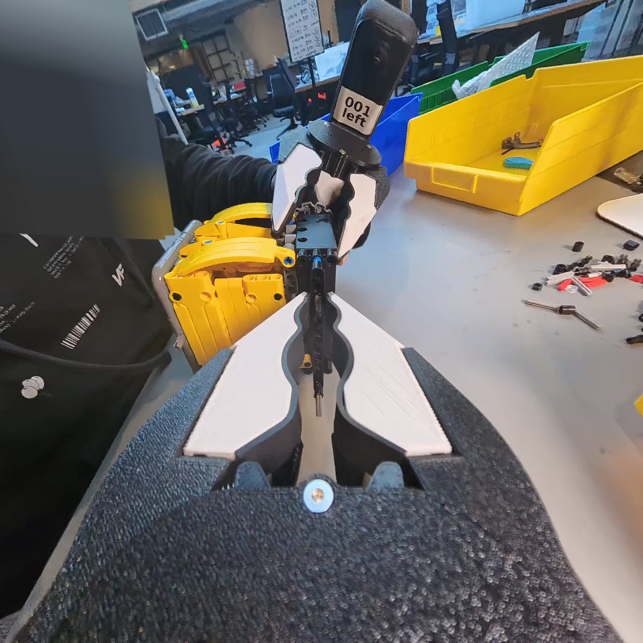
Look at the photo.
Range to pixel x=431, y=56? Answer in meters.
3.393
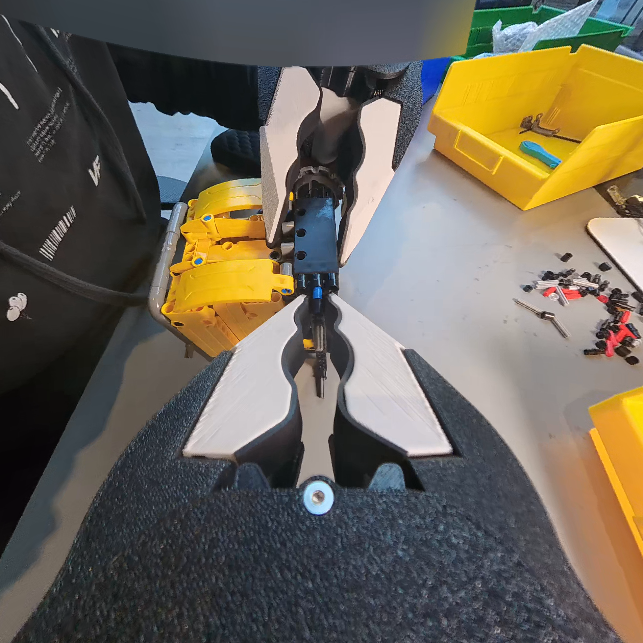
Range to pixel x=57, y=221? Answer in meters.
0.191
